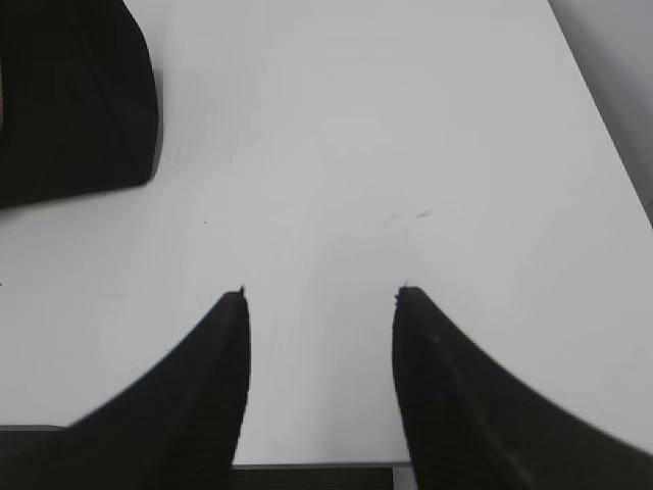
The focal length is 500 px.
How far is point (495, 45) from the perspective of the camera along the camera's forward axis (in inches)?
19.26

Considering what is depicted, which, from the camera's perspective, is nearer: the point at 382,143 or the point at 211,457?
the point at 211,457

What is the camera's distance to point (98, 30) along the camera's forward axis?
13.70 inches

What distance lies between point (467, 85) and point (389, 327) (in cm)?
24.8

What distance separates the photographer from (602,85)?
502 mm

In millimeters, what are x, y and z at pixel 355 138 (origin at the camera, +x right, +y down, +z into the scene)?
(23, -76, 432)

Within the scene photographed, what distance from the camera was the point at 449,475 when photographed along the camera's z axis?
0.080 meters

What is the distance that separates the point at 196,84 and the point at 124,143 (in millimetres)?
122

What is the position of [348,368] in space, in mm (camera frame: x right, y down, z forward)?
(13, 92, 327)

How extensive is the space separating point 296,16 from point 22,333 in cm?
38.2

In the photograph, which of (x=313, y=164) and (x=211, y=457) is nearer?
(x=211, y=457)

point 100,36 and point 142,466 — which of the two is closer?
point 142,466

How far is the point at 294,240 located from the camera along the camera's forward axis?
380mm

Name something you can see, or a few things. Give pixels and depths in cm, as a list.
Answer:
- bag (71, 92): 33.5 cm

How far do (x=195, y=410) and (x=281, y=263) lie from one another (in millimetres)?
298

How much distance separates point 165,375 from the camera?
0.081 meters

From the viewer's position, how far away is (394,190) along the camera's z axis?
15.80 inches

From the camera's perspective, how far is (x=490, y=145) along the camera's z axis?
422 millimetres
